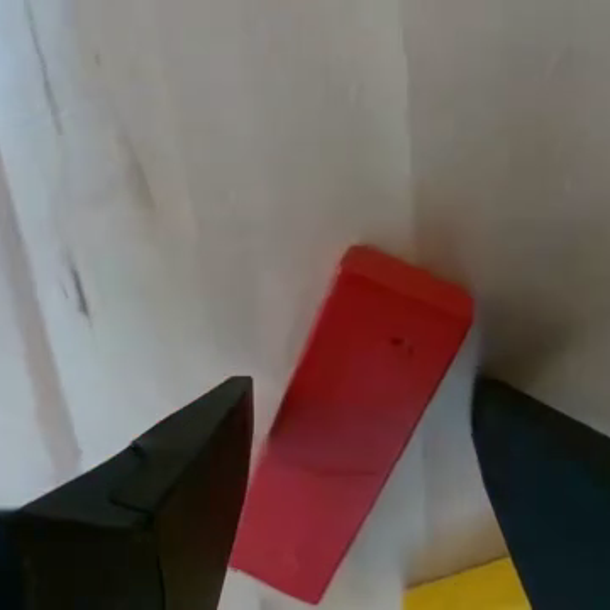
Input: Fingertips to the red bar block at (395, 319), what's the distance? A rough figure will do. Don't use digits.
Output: three centimetres
